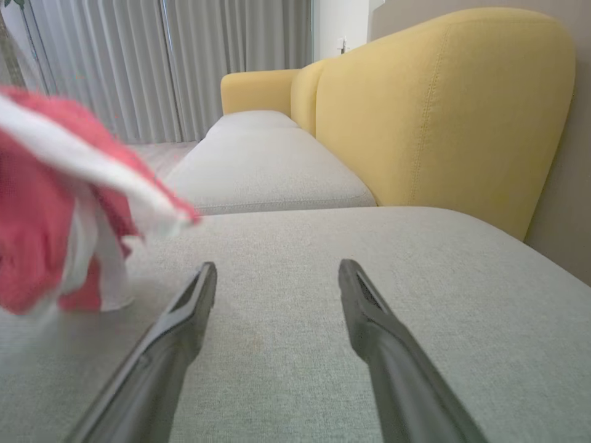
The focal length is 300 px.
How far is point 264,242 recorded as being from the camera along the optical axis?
37.9 cm

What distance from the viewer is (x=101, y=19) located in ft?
10.323

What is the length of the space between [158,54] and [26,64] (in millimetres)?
1344

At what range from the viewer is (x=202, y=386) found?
0.198 metres

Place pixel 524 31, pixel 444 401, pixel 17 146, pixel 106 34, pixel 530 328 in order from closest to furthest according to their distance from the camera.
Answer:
pixel 444 401, pixel 17 146, pixel 530 328, pixel 524 31, pixel 106 34

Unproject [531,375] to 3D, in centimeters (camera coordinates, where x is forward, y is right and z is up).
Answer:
(21.3, 16.8, -10.9)

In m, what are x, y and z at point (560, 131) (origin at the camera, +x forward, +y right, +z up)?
(0.609, 0.504, 0.170)

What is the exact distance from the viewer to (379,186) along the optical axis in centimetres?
74.6

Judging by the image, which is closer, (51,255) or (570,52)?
(51,255)

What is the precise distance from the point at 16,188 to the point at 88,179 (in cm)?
4.3

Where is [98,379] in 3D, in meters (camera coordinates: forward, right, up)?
(0.198, -0.142, -0.114)

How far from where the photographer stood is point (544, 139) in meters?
0.609

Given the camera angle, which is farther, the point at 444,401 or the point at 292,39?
the point at 292,39

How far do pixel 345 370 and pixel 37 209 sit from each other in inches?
8.80

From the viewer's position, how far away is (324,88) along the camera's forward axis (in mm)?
1422

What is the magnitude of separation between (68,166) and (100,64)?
4.126 metres

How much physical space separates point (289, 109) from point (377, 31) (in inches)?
50.42

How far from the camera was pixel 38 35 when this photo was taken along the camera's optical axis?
309.7 centimetres

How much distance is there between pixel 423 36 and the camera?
0.602 meters

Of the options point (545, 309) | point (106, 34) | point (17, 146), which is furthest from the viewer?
point (106, 34)

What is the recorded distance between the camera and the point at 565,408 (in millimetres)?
189

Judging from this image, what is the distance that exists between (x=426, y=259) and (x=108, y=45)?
412.6cm
